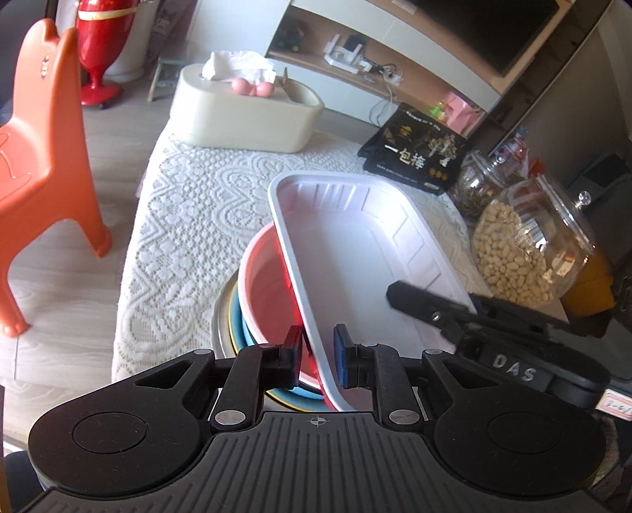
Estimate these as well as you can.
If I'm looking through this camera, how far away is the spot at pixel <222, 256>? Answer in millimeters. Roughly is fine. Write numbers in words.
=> Three hundred thirty millimetres
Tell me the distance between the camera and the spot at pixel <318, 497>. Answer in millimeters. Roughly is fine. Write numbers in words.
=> Thirty-eight millimetres
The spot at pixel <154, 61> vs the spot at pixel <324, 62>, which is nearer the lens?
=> The spot at pixel <154, 61>
